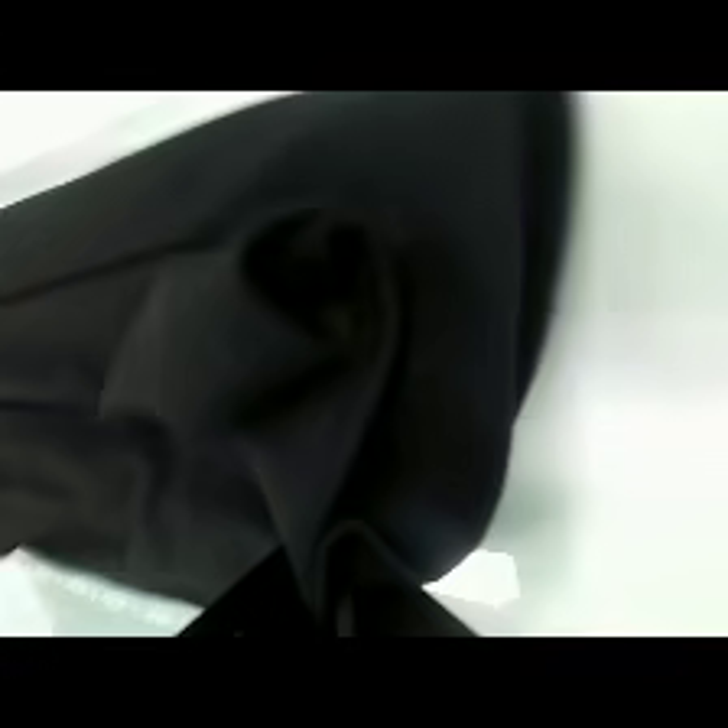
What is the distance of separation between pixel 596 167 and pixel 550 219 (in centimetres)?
1.3

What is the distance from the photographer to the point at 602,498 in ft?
0.590

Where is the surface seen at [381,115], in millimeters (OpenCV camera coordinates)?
(14, -60, 156)

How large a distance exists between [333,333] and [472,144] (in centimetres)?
6.0

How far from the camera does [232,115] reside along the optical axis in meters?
0.178

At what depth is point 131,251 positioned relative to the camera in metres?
0.212

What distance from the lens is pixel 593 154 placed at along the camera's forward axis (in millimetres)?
143

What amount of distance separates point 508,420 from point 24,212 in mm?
162

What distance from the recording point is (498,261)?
0.161 m

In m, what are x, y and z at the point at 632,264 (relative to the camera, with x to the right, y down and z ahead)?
(0.063, -0.028, 0.150)

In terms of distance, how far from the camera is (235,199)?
0.186m

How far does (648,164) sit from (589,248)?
0.76 inches

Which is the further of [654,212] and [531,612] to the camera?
[531,612]

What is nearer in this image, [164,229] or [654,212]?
[654,212]

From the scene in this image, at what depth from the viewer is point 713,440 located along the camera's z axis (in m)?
0.156

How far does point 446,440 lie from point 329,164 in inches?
2.91

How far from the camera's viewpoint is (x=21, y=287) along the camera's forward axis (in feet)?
0.802

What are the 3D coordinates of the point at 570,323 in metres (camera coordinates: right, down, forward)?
(0.055, -0.018, 0.163)

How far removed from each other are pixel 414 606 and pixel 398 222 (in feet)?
0.274

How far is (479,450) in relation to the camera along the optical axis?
0.190m
